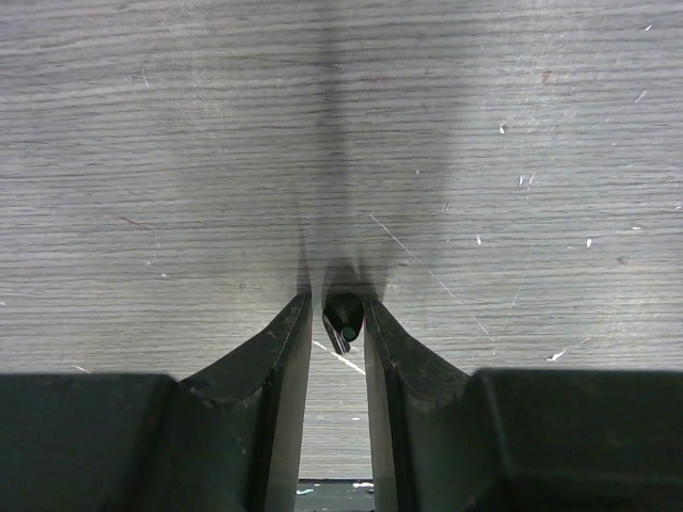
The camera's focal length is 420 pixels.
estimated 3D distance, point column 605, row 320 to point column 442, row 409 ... 137 millimeters
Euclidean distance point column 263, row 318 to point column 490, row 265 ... 82 millimeters
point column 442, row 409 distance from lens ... 44 millimeters
